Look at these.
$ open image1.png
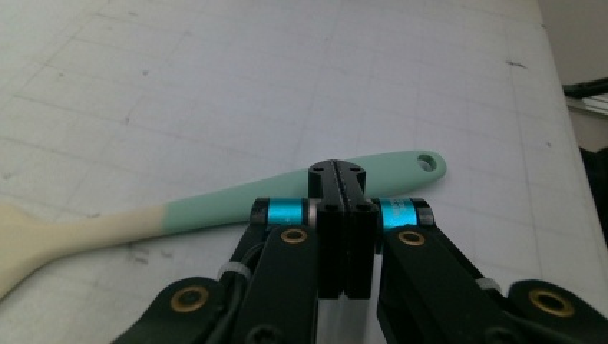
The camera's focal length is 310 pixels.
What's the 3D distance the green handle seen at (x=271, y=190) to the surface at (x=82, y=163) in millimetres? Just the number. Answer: 75
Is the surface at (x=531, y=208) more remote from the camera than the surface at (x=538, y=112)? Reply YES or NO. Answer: NO.
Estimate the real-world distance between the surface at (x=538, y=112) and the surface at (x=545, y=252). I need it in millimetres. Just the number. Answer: 75
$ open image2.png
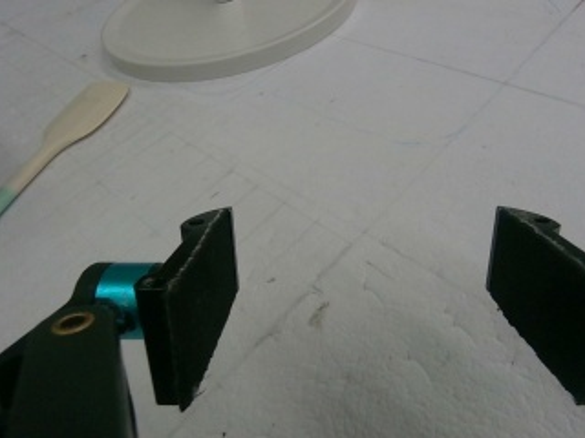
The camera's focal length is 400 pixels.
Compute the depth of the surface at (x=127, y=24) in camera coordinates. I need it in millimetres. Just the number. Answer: 328
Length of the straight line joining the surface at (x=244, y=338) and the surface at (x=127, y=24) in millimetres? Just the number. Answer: 295
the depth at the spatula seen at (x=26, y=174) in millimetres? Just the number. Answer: 234
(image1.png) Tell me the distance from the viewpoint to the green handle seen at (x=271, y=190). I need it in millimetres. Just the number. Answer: 101
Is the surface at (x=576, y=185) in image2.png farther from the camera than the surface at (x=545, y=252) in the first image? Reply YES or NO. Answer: YES.
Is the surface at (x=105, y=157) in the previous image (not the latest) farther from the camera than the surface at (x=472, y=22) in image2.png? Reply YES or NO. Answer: NO.
